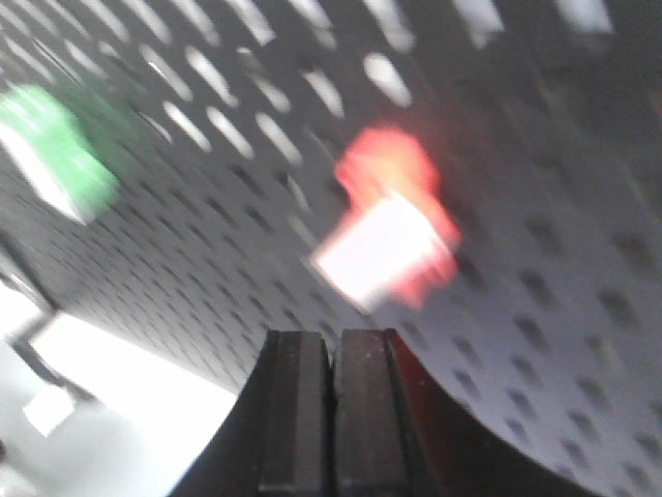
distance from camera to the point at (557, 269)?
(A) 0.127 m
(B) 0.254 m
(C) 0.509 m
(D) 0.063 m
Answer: (A) 0.127 m
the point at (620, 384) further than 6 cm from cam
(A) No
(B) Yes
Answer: (B) Yes
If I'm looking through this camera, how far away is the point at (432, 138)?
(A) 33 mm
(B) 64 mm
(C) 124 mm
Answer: (C) 124 mm
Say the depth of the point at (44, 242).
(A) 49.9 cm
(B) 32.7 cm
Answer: (B) 32.7 cm
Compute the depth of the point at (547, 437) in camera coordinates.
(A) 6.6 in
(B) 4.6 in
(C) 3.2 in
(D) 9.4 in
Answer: (A) 6.6 in
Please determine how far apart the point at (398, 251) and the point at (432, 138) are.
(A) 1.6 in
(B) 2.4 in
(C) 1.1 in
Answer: (C) 1.1 in
